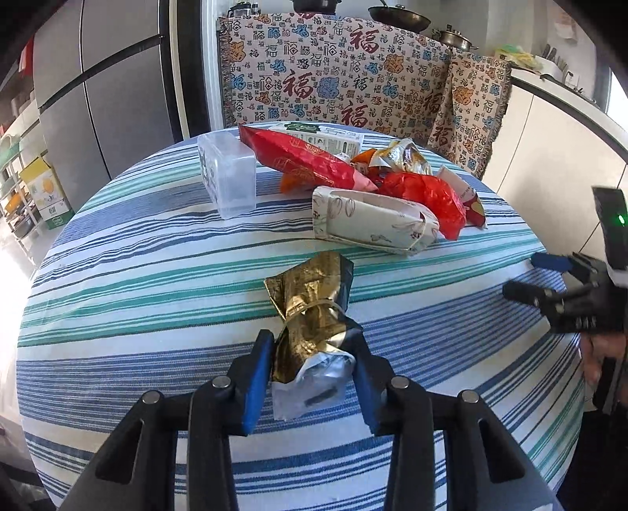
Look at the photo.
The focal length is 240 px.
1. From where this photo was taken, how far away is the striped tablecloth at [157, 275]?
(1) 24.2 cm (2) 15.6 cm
2
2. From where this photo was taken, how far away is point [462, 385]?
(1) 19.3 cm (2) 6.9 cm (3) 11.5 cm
3
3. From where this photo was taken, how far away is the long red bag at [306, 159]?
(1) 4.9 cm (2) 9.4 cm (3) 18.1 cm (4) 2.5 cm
3
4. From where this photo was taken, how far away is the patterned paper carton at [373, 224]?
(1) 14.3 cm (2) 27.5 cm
1
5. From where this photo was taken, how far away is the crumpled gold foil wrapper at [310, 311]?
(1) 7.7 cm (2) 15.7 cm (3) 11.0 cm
3
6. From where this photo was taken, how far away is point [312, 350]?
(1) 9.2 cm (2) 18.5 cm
1
